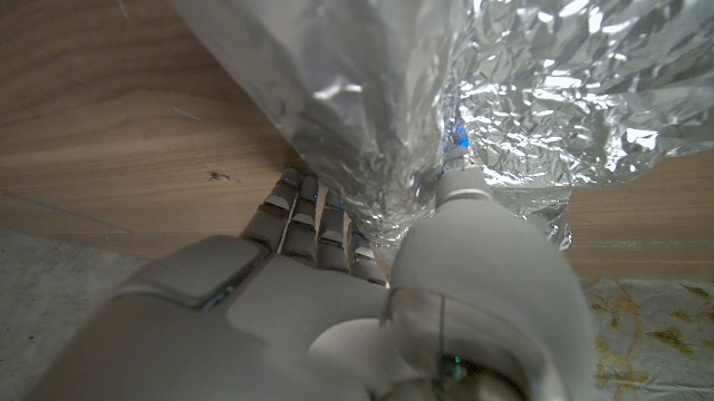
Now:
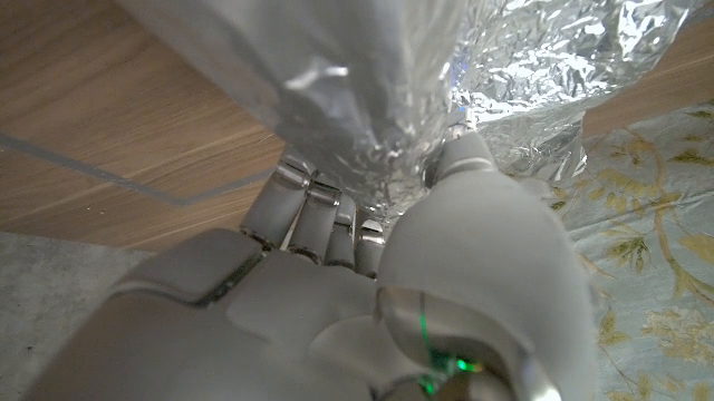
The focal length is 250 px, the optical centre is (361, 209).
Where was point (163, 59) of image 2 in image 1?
[187, 242]
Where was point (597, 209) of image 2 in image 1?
out of view
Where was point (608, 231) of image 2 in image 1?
out of view
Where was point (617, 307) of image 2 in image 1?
out of view
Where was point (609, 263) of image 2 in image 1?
out of view
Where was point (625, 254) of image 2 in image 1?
out of view
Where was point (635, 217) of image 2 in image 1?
out of view
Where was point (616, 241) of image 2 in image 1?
out of view
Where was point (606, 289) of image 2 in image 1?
out of view
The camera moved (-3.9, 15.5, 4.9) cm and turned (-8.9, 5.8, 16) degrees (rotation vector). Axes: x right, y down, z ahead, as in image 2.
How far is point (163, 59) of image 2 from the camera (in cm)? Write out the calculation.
Same point in image 1: (187, 242)
Lens distortion: small, but non-square pixels can throw off triangulation
Depth by eye ≈ 19.7 cm
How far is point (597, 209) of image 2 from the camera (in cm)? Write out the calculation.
Same point in image 1: out of view, so can't triangulate
Depth by eye ≈ 44.9 cm
